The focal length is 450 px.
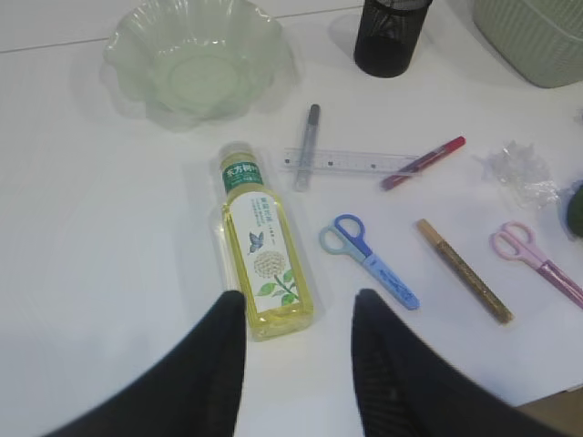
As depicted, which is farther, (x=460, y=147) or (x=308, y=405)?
(x=460, y=147)

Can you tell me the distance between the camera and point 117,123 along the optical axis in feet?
1.787

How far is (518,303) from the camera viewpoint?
0.456 meters

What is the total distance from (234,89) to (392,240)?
0.917ft

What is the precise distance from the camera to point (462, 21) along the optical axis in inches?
26.98

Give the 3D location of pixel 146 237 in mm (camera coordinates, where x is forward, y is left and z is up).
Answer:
(470, 152, -35)

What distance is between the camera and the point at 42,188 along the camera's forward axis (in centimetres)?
49.2

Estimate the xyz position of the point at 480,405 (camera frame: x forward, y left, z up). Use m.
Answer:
(0.069, -0.029, -0.031)

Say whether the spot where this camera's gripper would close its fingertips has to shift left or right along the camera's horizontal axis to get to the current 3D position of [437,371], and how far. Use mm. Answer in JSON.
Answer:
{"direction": "right", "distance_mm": 24}

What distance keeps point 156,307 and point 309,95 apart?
1.069 feet

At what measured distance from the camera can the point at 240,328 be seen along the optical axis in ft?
0.348

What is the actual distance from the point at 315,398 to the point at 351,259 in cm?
14.0

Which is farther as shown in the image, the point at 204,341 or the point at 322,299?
the point at 322,299

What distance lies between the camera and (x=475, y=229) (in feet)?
1.629

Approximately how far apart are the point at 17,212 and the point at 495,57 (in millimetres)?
641

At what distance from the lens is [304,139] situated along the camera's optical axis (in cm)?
54.2

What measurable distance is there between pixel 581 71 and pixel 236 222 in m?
0.497

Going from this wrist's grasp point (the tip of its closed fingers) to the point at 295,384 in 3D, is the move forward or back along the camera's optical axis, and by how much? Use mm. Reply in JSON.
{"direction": "forward", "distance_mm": 284}

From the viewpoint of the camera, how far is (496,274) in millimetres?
470

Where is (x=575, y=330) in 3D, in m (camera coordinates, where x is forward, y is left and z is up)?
(0.445, -0.279, -0.125)

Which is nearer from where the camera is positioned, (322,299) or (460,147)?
(322,299)

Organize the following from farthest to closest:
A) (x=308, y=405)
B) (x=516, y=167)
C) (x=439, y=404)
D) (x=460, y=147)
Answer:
(x=460, y=147), (x=516, y=167), (x=308, y=405), (x=439, y=404)

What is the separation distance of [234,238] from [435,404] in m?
0.353

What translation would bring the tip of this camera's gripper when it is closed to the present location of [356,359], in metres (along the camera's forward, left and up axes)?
(-0.007, -0.014, -0.008)

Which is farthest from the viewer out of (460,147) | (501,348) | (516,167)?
(460,147)

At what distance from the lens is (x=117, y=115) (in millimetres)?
551

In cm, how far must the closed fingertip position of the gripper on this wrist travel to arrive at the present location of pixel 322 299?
33.3
